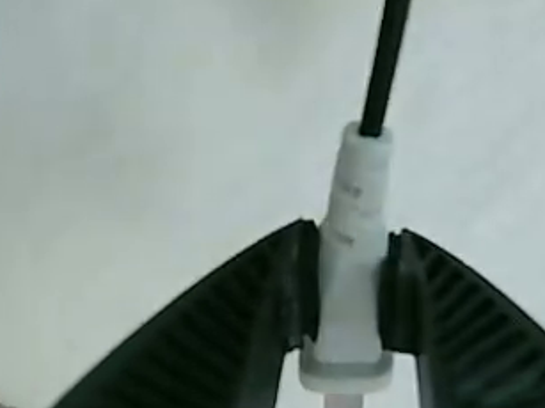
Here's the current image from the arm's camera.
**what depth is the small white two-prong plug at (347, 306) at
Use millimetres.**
It's about 132 millimetres away.

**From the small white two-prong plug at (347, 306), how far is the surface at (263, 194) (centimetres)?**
roughly 6.6 centimetres

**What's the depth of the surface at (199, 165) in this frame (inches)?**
The depth is 7.5 inches.

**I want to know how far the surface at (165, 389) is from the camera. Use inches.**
Somewhere near 3.9 inches.

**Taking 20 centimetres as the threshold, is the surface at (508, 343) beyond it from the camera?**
No

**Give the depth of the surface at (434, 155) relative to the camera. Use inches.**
Looks like 7.4 inches.

